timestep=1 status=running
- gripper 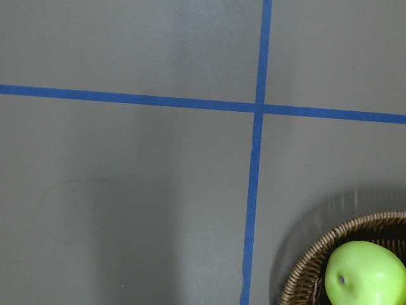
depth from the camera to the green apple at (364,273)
about 258 millimeters

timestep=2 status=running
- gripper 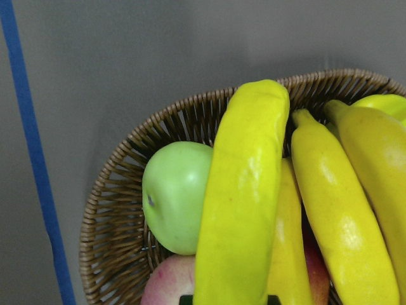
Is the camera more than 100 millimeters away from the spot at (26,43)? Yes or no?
yes

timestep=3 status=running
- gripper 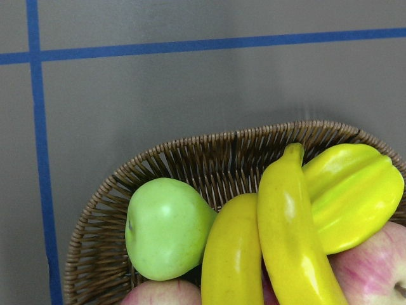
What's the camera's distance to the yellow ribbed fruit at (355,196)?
about 193 millimeters

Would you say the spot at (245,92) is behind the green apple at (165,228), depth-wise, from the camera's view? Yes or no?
yes

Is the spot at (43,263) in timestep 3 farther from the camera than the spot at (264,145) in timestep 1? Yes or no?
no

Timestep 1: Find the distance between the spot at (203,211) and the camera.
about 321 millimeters

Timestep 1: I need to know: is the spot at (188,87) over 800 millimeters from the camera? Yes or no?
no

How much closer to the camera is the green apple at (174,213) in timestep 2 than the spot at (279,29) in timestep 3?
92 millimeters

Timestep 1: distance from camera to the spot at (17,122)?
about 318 millimeters

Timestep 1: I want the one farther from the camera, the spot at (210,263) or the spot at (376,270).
the spot at (210,263)

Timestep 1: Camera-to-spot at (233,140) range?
about 322 millimeters

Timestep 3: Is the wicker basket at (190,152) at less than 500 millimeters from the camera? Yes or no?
yes

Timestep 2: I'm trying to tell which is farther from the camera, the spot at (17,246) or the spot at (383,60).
the spot at (383,60)

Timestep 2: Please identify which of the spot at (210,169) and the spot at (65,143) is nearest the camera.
the spot at (210,169)

